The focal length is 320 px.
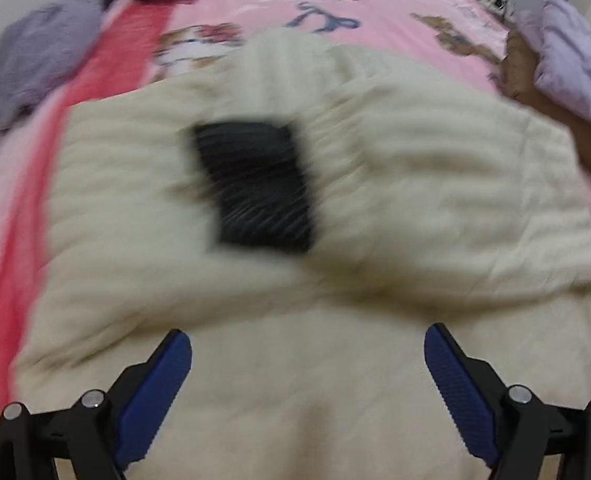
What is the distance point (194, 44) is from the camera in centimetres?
37.1

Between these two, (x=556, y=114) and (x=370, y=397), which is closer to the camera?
(x=370, y=397)

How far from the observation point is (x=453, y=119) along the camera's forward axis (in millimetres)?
180

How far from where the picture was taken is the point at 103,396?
0.211ft

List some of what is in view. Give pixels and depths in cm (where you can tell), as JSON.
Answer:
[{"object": "pink blanket", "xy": [262, 9], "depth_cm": 47.1}, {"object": "grey knit", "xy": [37, 54]}, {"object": "cream sweater", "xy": [315, 221], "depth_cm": 16.4}]

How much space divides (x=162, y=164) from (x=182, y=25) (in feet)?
1.254

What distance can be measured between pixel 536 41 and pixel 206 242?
0.626 m

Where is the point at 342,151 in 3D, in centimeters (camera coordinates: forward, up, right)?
(17.2, 4.9, 2.6)

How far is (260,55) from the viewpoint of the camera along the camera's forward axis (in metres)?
0.244

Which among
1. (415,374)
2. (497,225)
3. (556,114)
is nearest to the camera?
(415,374)

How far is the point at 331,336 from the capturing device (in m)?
0.166

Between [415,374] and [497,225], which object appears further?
[497,225]

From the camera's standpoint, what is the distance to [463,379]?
0.238 feet

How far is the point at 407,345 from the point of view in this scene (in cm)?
16.4

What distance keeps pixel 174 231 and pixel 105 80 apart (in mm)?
302

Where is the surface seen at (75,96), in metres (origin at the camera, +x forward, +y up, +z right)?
(0.293, 0.175, -0.269)

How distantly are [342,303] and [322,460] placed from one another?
8.8 centimetres

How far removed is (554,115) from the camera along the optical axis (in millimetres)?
362
